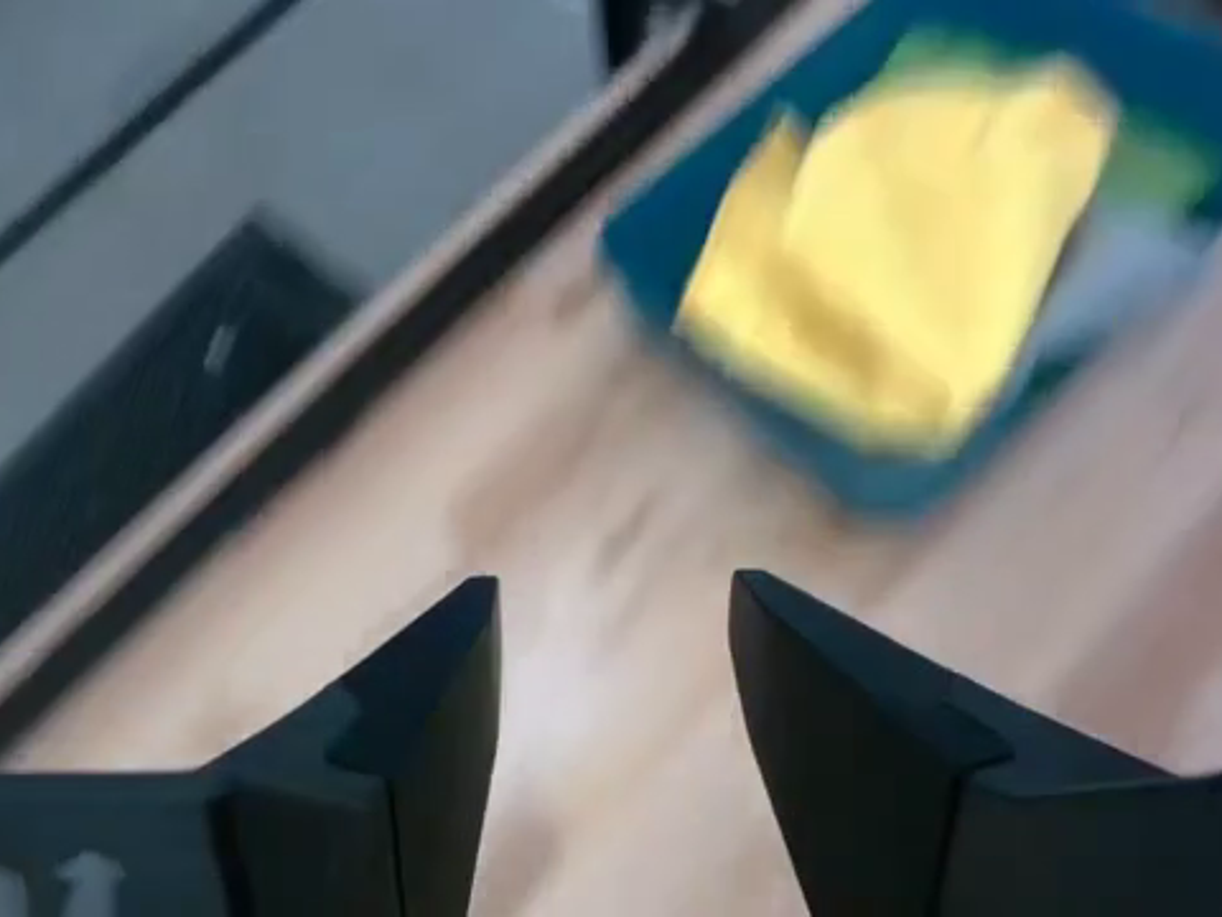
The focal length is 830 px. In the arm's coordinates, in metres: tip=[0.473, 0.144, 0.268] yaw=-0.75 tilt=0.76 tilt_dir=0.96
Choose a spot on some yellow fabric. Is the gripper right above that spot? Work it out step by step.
Yellow fabric: at (887, 238)
Spot straight below the gripper: (647, 755)
Offset right in the image ≈ 0.106 m
Offset up in the image ≈ 0.186 m
Image right, in the arm's axes = (cos(yaw), sin(yaw)) = (cos(-0.75), sin(-0.75)) = (0.732, -0.682)
Image up, in the arm's axes = (-sin(yaw), cos(yaw)) = (0.682, 0.732)
Move = offset right × image right + offset up × image up = 0.106 × (0.732, -0.682) + 0.186 × (0.682, 0.732) = (0.204, 0.064) m
Goal = tip + move = (0.473, 0.144) + (0.204, 0.064) = (0.677, 0.208) m
Length of the move = √(0.204² + 0.064²) = 0.214 m
Lined up (within 0.02 m)? 0.214 ≥ 0.02, so no
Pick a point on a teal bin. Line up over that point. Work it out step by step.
Teal bin: at (1179, 75)
Spot straight below the gripper: (647, 755)
Offset right in the image ≈ 0.253 m
Offset up in the image ≈ 0.280 m
Image right, in the arm's axes = (cos(yaw), sin(yaw)) = (cos(-0.75), sin(-0.75)) = (0.732, -0.682)
Image up, in the arm's axes = (-sin(yaw), cos(yaw)) = (0.682, 0.732)
Move = offset right × image right + offset up × image up = 0.253 × (0.732, -0.682) + 0.280 × (0.682, 0.732) = (0.376, 0.032) m
Goal = tip + move = (0.473, 0.144) + (0.376, 0.032) = (0.849, 0.176) m
Length of the move = √(0.376² + 0.032²) = 0.377 m
Lined up before moving (within 0.02 m)? 0.377 ≥ 0.02, so no
